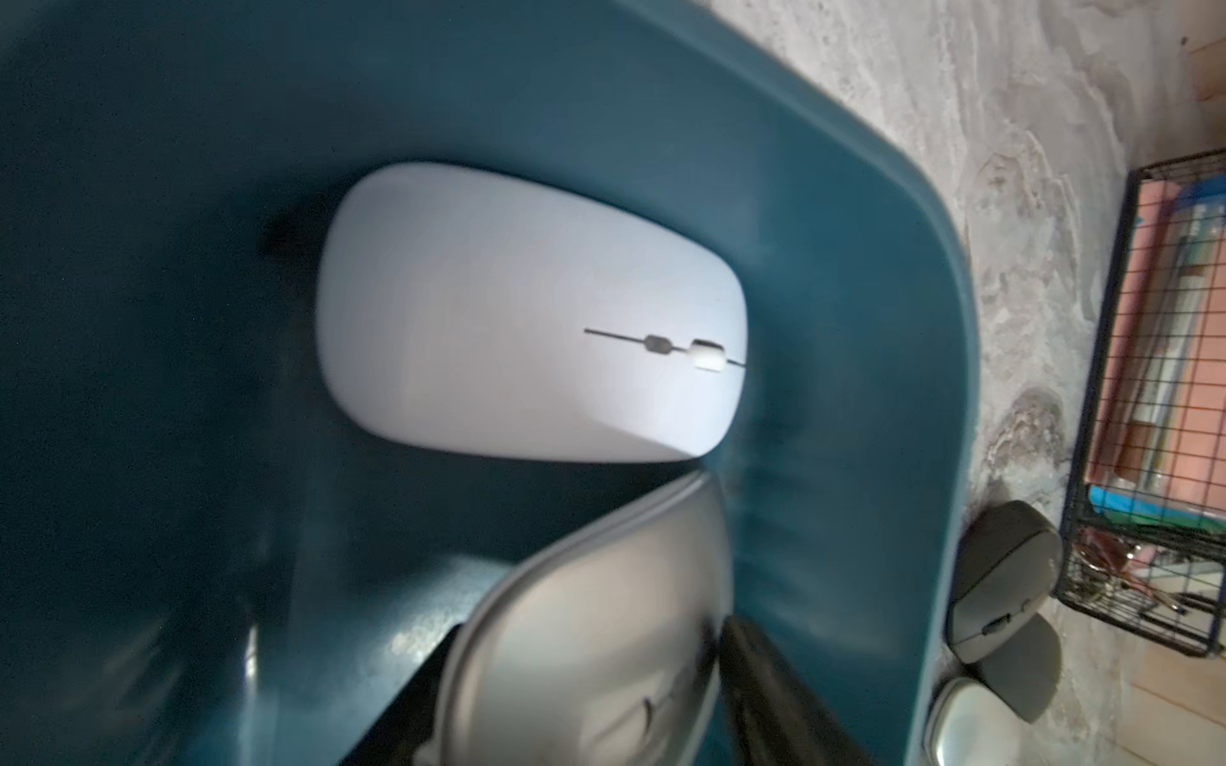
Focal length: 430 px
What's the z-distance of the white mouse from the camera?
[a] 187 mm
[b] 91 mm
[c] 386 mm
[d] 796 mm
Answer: [b]
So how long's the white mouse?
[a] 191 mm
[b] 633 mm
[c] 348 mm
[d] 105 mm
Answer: [d]
